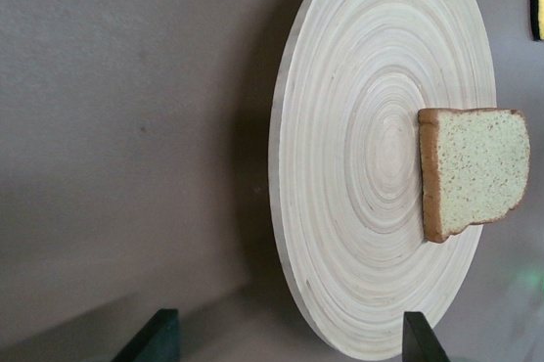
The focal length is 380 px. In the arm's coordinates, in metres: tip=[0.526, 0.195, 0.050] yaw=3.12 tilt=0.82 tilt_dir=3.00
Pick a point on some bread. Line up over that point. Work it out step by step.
Bread: pixel (475, 151)
Going straight down, the gripper lands at: (221, 281)
Error right in the image ≈ 0.245 m
Error up in the image ≈ 0.049 m
Image right, in the arm's axes = (cos(yaw), sin(yaw)) = (cos(3.12), sin(3.12)) = (-1.000, 0.022)
Image up, in the arm's axes = (-sin(yaw), cos(yaw)) = (-0.022, -1.000)
Move = error right · image right + error up · image up = 0.245 · (-1.000, 0.022) + 0.049 · (-0.022, -1.000) = (-0.246, -0.044) m
Goal = tip + move = (0.526, 0.195) + (-0.246, -0.044) = (0.280, 0.151) m
Distance to move = √((-0.246)² + (-0.044)²) = 0.250 m
Lined up to begin with (within 0.02 m)? 0.250 ≥ 0.02, so no
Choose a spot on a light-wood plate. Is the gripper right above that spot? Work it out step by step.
Light-wood plate: pixel (387, 43)
Going straight down, the gripper lands at: (221, 281)
Error right in the image ≈ 0.142 m
Error up in the image ≈ 0.135 m
Image right, in the arm's axes = (cos(yaw), sin(yaw)) = (cos(3.12), sin(3.12)) = (-1.000, 0.022)
Image up, in the arm's axes = (-sin(yaw), cos(yaw)) = (-0.022, -1.000)
Move = error right · image right + error up · image up = 0.142 · (-1.000, 0.022) + 0.135 · (-0.022, -1.000) = (-0.145, -0.132) m
Goal = tip + move = (0.526, 0.195) + (-0.145, -0.132) = (0.381, 0.063) m
Distance to move = √((-0.145)² + (-0.132)²) = 0.196 m
Lined up (within 0.02 m)? 0.196 ≥ 0.02, so no
